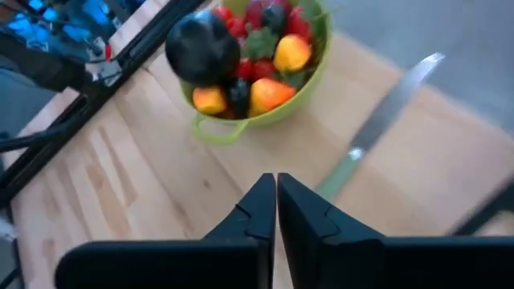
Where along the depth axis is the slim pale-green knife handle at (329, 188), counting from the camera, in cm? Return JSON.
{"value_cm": 23.3}
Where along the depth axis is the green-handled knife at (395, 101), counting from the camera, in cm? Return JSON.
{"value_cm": 23.9}
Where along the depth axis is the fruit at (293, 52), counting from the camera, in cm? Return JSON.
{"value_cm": 20.8}
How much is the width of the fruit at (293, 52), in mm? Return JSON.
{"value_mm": 28}
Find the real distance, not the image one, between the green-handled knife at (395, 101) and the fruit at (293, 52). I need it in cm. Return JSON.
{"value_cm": 10.9}
